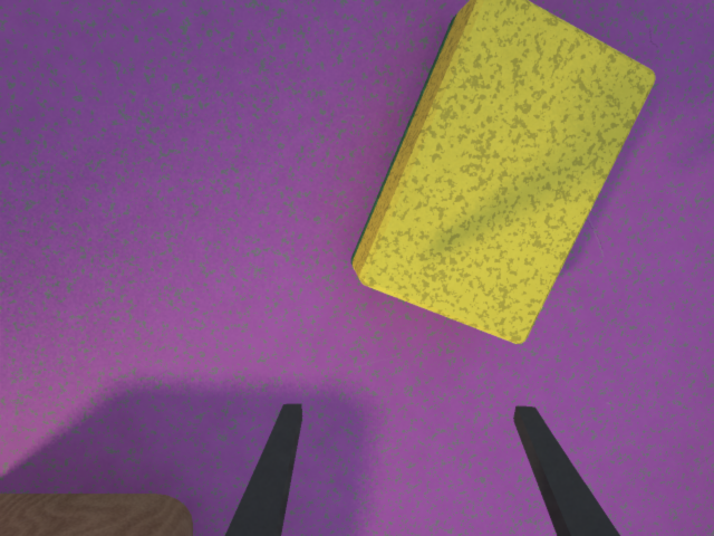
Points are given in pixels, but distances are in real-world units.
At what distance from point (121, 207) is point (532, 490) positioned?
23.9cm

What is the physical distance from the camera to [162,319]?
0.622ft

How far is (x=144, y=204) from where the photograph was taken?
0.588ft

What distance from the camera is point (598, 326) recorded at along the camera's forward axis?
0.215 metres

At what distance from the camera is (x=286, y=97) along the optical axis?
17.7 cm

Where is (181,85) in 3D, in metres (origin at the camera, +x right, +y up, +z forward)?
(-0.068, 0.071, 0.172)

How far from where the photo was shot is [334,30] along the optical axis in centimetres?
17.4

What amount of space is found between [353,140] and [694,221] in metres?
0.166

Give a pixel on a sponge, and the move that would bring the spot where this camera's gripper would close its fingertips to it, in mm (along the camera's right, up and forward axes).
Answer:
(500, 165), offset (38, 74, 40)

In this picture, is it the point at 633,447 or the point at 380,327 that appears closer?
the point at 380,327

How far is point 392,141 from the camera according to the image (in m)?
0.185

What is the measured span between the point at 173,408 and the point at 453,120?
0.552ft

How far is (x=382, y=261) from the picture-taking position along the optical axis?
16.0 cm

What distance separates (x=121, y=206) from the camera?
0.585 ft

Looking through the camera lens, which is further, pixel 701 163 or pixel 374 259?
pixel 701 163

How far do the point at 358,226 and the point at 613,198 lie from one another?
0.118 meters

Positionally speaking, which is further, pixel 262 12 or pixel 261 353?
pixel 261 353

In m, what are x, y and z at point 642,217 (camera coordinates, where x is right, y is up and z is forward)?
(0.133, 0.024, 0.206)
